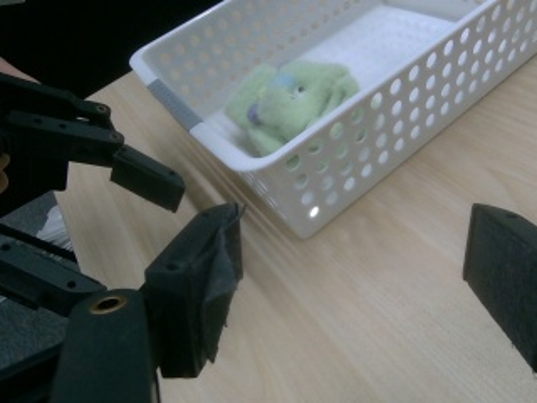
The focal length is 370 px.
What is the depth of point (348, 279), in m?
0.22
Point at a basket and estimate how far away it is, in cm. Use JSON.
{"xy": [428, 52], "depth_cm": 20.5}
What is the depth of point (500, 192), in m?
0.23
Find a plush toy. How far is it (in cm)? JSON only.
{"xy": [287, 96], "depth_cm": 25.6}
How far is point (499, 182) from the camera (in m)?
0.23
